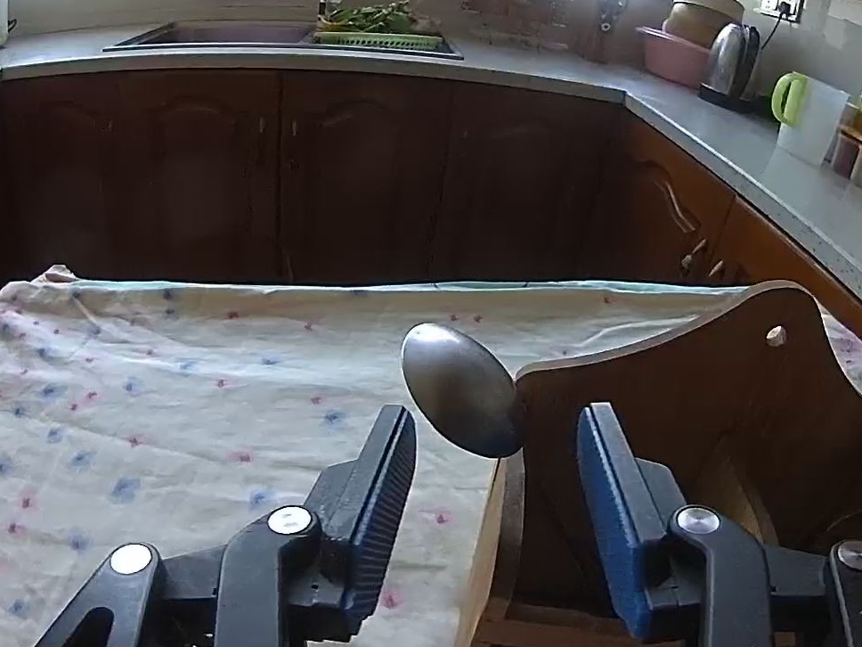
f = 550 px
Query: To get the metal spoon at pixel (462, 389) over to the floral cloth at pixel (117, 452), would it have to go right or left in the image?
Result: left
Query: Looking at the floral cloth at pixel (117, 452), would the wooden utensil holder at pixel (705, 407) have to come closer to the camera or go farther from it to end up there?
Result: farther
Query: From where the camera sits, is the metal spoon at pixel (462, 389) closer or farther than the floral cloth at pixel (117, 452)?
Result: closer
